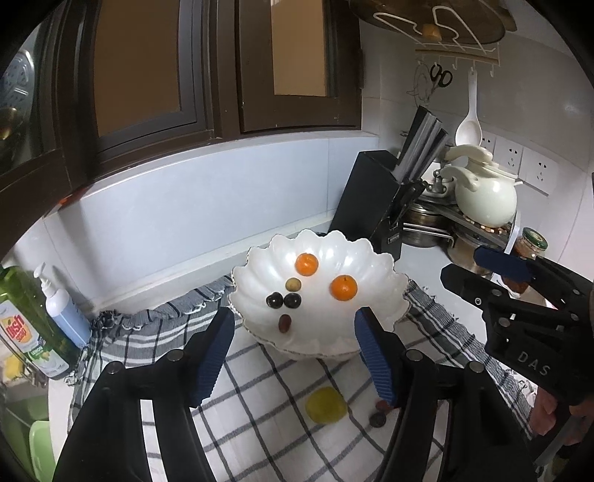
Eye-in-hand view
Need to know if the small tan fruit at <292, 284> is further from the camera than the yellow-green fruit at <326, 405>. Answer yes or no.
yes

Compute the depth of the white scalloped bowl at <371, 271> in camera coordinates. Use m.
It's roughly 0.409 m from the lens.

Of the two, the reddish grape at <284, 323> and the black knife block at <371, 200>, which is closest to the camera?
The reddish grape sits closer.

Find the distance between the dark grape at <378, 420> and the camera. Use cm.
The depth is 21.0 cm.

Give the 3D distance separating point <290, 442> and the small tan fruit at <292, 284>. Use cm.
They're about 26.1 cm apart.

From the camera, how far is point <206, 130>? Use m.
Maybe 0.424 m.

